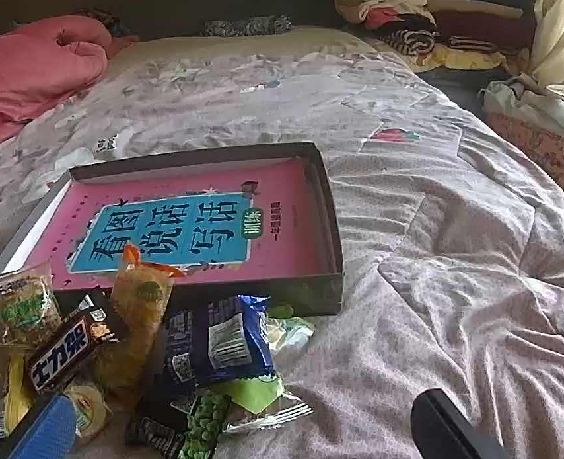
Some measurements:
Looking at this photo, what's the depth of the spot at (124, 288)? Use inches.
9.5

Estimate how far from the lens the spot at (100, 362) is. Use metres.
0.228

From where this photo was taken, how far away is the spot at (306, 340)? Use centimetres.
26.2

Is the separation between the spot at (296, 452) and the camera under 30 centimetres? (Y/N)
Y

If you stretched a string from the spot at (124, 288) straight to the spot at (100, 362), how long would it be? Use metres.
0.050

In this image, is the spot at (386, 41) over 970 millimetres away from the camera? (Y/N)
Y

